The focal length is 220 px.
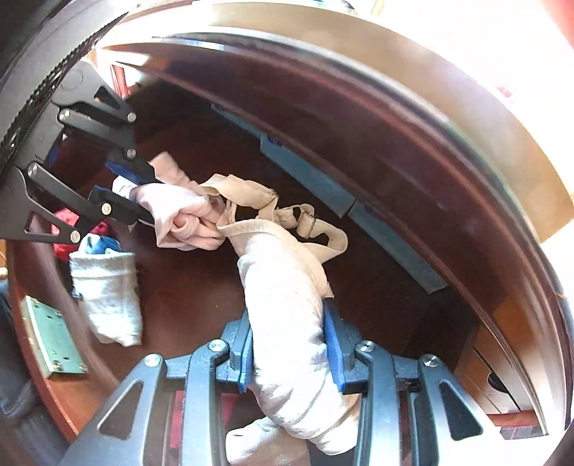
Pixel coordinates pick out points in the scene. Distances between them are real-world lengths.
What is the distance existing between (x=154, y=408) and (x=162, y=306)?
12.7cm

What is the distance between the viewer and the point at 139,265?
0.524 ft

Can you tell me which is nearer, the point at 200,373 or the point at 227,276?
the point at 200,373

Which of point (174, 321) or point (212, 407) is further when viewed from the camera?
point (174, 321)

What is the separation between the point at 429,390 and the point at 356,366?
0.094 ft

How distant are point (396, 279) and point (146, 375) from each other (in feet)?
0.679

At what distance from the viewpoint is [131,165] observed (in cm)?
8.9

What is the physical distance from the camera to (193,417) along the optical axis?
0.042 metres

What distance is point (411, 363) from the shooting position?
0.209 feet

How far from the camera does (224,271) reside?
0.174 meters

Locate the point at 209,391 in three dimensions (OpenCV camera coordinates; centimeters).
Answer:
(-2.4, 4.4, 5.2)

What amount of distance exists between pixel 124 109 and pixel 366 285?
223mm

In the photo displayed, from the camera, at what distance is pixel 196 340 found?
0.146 metres

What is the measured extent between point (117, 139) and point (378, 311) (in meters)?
0.225

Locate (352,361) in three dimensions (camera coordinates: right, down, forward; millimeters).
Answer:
(22, 41, 69)

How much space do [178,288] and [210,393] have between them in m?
0.128

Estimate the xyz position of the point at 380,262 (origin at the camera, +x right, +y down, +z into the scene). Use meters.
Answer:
(0.087, 0.015, 0.198)

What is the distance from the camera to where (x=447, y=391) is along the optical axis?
47mm

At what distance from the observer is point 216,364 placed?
0.068 metres

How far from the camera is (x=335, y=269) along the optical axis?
0.614 ft
